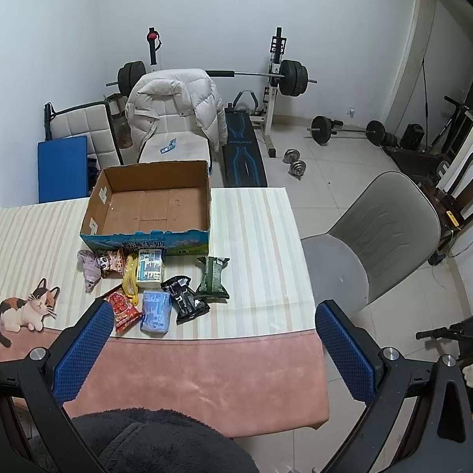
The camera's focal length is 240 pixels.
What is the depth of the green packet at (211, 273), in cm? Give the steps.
Physical span ~ 9.4 cm
Edges: (211, 256), (211, 298)
Span in the image = 298 - 256 = 42 px
Distance from the camera = focal length * physical span / span in the image = 240 * 9.4 / 42 = 53.7 cm
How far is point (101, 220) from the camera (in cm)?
62.9
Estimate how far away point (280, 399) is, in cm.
40.6
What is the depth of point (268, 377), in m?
0.436
